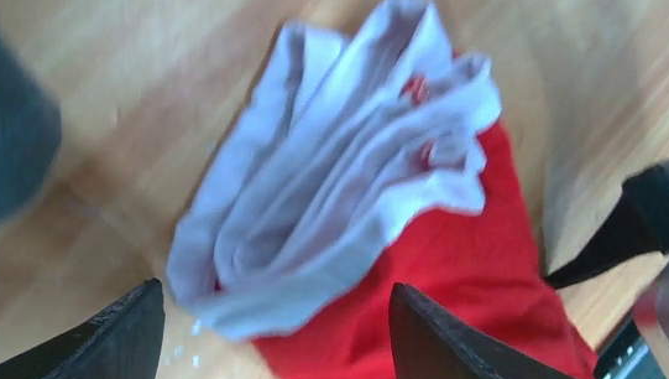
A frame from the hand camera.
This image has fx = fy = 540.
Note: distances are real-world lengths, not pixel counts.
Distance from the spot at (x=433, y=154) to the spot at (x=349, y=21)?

Looks like 4.6 centimetres.

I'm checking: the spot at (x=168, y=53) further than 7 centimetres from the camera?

yes

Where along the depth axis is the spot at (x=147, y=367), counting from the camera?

Somewhere near 12.6 centimetres.

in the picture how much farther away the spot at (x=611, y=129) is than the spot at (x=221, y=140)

10.7 centimetres farther.

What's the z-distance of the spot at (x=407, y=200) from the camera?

14.6 centimetres or so.

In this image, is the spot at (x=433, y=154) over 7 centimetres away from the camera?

yes

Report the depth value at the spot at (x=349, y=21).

The camera is 15.9 centimetres from the spot at (x=349, y=21).

